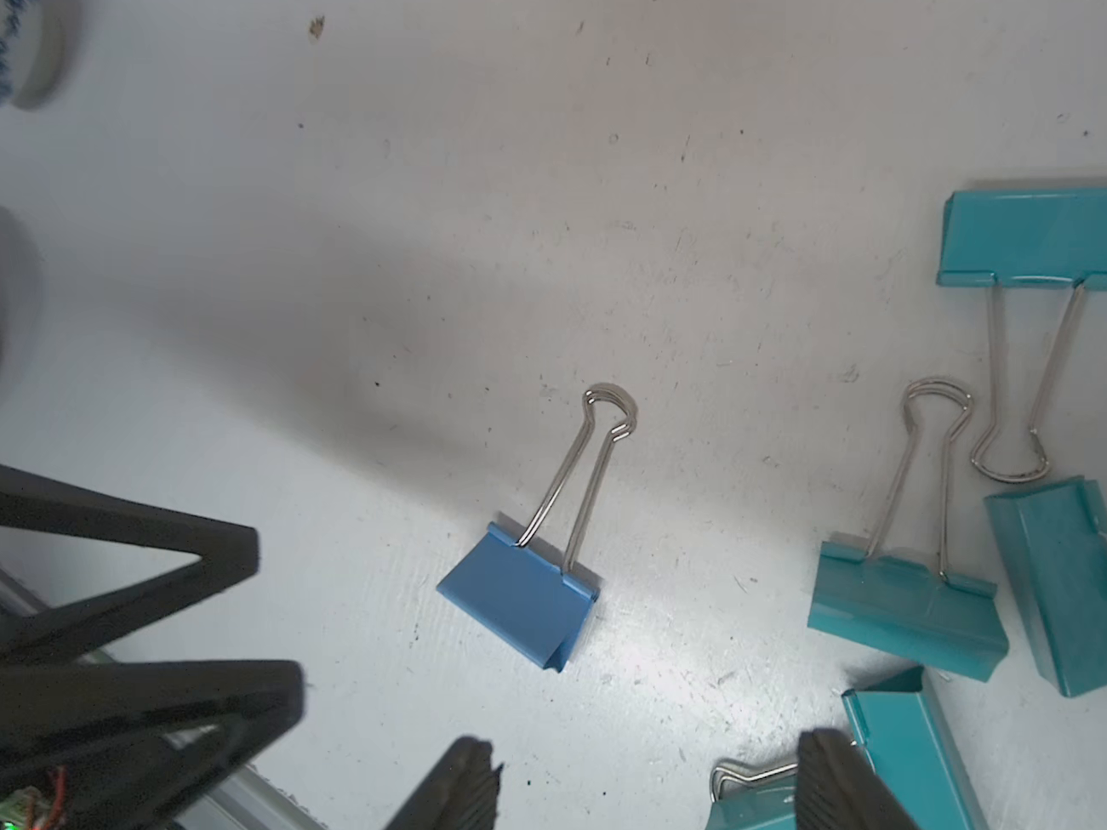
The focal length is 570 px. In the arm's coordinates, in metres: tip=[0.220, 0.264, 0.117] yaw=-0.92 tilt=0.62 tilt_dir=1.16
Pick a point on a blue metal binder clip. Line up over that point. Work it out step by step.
Blue metal binder clip: pixel (1052, 522)
Where the gripper would land: (703, 602)
Gap right in the picture ≈ 0.094 m
Gap up in the picture ≈ 0.030 m
Picture right, in the arm's axes = (cos(yaw), sin(yaw)) = (cos(-0.92), sin(-0.92)) = (0.606, -0.796)
Picture up, in the arm's axes = (-sin(yaw), cos(yaw)) = (0.796, 0.606)
Move = gap right * picture right + gap up * picture up = 0.094 * (0.606, -0.796) + 0.030 * (0.796, 0.606) = (0.081, -0.057) m
Target = tip + move = (0.220, 0.264) + (0.081, -0.057) = (0.301, 0.207) m
Length of the move = sqrt(0.081^2 + (-0.057)^2) = 0.099 m
Lined up before moving (within 0.02 m)? 0.099 >= 0.02, so no
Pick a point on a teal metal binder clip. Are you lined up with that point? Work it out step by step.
Teal metal binder clip: pixel (1063, 239)
Where the gripper would land: (703, 602)
Gap right in the picture ≈ 0.099 m
Gap up in the picture ≈ 0.102 m
Picture right, in the arm's axes = (cos(yaw), sin(yaw)) = (cos(-0.92), sin(-0.92)) = (0.606, -0.796)
Picture up, in the arm's axes = (-sin(yaw), cos(yaw)) = (0.796, 0.606)
Move = gap right * picture right + gap up * picture up = 0.099 * (0.606, -0.796) + 0.102 * (0.796, 0.606) = (0.141, -0.017) m
Target = tip + move = (0.220, 0.264) + (0.141, -0.017) = (0.361, 0.247) m
Length of the move = sqrt(0.141^2 + (-0.017)^2) = 0.142 m
Lined up (within 0.02 m)? 0.142 >= 0.02, so no
